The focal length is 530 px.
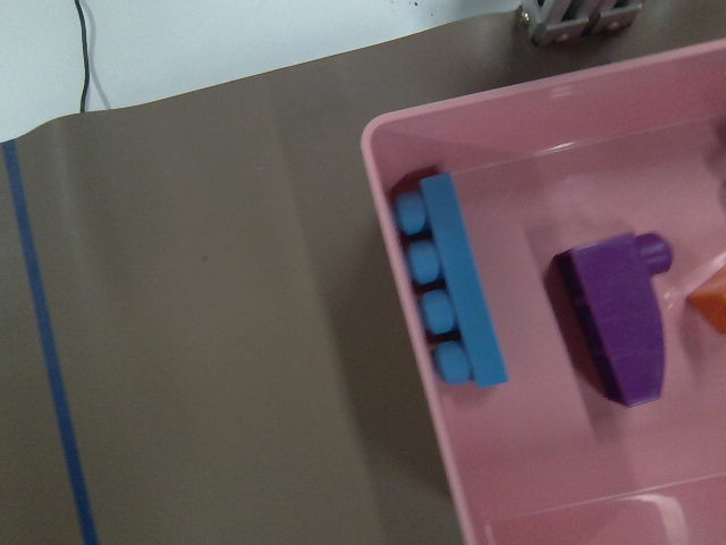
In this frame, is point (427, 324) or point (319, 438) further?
point (319, 438)

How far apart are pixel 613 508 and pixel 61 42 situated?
60.1 cm

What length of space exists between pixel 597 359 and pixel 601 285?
47mm

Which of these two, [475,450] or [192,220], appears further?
[192,220]

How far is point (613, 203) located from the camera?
0.329 m

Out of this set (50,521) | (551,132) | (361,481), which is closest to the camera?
(551,132)

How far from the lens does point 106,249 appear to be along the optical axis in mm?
374

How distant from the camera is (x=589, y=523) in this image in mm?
327

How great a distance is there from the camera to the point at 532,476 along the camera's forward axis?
332 millimetres

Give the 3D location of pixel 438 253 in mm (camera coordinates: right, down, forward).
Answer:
(46, -13, 325)

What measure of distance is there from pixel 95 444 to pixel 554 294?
329 mm

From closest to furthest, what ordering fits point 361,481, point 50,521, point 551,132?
point 551,132 → point 361,481 → point 50,521

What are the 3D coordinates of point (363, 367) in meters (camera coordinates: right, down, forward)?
(0.000, 0.061, 0.348)

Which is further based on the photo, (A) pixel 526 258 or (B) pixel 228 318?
(B) pixel 228 318

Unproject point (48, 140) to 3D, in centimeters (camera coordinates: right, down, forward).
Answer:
(-22.9, -9.9, 38.3)

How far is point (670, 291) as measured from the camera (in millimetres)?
324

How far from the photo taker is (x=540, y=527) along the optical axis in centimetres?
33.0

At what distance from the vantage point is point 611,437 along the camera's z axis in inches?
12.86

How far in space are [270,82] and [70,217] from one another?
0.173m

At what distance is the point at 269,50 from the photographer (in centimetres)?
47.5

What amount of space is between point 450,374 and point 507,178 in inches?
5.09

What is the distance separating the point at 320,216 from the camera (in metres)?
0.355

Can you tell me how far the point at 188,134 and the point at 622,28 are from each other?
0.958 feet
